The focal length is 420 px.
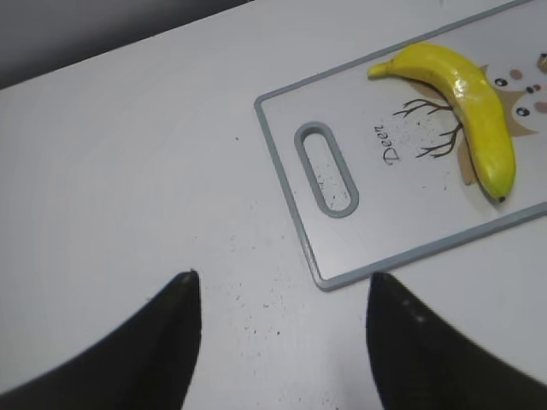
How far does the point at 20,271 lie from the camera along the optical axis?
442 mm

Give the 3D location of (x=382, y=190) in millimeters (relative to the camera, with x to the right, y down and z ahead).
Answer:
(100, -1, 395)

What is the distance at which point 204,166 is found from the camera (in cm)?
45.3

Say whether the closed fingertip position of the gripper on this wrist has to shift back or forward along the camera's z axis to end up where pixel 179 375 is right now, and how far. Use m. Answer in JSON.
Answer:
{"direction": "back", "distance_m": 0.021}

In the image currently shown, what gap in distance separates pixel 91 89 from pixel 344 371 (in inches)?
17.47

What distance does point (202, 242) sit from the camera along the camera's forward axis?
0.416 m

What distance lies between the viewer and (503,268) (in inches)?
13.91

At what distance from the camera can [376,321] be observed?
0.359 ft

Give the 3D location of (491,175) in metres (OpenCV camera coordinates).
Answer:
(0.180, -0.014, 0.353)

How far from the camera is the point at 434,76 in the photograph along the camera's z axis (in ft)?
1.345

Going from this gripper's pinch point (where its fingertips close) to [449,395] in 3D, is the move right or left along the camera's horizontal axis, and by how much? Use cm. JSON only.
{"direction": "right", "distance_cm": 2.6}

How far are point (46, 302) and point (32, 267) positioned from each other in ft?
0.147

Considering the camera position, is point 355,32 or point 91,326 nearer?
point 91,326

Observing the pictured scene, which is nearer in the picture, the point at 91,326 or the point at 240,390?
the point at 240,390

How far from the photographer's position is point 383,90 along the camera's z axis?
440 millimetres

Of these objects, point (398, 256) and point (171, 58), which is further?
point (171, 58)

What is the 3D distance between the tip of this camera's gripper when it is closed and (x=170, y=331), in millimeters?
38

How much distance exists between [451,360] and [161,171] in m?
0.419

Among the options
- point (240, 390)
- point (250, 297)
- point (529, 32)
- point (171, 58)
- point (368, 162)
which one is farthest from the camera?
point (171, 58)

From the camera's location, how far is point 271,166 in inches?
17.16

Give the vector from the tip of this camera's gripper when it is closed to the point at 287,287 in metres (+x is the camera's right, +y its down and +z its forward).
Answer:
(0.008, 0.054, 0.261)

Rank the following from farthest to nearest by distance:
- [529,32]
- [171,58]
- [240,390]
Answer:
[171,58], [529,32], [240,390]

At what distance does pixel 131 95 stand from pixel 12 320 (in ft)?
0.912

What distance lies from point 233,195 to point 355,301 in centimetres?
15.9

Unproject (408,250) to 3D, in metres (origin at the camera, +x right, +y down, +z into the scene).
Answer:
(0.115, 0.051, 0.367)

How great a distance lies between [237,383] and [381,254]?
165 mm

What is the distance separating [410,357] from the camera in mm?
87
